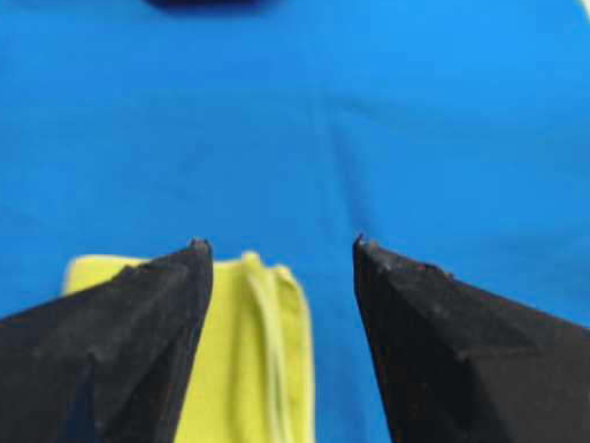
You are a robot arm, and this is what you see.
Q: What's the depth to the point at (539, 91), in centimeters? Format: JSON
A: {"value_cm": 58.0}
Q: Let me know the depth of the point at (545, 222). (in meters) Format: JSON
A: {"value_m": 0.496}
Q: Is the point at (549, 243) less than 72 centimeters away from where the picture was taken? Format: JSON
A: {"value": true}
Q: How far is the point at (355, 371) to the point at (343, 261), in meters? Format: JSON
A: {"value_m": 0.079}
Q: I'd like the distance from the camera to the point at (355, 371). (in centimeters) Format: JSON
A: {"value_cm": 42.4}
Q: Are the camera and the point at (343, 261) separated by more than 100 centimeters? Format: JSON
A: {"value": false}
